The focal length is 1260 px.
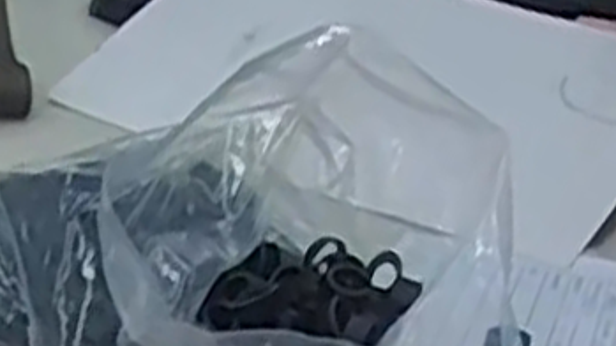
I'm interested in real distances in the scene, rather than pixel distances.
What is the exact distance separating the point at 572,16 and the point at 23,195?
1.586 ft

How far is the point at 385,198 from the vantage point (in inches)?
21.79

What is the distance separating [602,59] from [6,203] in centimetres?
45.6

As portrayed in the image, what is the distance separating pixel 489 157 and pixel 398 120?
41 mm

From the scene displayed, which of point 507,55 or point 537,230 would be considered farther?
point 537,230

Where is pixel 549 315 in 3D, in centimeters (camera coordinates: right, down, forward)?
(12.1, 7.2, 64.2)

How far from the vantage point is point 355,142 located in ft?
1.761

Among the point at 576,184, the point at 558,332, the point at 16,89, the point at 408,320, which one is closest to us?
the point at 408,320

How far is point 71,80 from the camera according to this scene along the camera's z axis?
929 millimetres

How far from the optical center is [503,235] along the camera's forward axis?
0.506 metres

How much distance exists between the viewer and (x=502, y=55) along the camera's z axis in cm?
85.7

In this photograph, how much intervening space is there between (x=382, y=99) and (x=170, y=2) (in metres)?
0.399

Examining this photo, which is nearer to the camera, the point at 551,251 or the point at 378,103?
the point at 378,103

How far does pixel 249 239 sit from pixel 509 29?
416 millimetres

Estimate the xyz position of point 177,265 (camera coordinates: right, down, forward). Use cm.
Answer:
(-5.0, 3.6, 48.2)

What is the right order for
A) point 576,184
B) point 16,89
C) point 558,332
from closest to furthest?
1. point 558,332
2. point 16,89
3. point 576,184

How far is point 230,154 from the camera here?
549mm

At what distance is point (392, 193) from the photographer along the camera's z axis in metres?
0.549

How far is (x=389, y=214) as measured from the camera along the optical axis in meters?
0.555

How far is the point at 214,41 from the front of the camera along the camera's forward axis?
0.880 meters

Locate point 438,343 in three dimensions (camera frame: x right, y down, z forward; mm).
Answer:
(51, 67, 495)

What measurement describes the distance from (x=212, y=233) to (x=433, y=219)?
0.334ft

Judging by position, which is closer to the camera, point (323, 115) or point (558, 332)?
point (323, 115)
